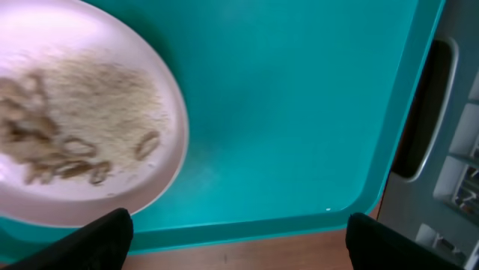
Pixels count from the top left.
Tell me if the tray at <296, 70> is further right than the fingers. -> Yes.
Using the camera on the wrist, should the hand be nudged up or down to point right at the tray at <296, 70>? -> Up.
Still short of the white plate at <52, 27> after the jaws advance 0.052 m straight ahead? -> Yes.
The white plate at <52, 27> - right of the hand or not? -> No.
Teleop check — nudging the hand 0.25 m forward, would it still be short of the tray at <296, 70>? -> No.
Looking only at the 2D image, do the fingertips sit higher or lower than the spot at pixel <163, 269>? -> Higher.
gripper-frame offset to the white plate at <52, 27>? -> 0.130 m left / 0.066 m up / 0.112 m forward.
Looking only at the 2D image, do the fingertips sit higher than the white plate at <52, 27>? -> No.
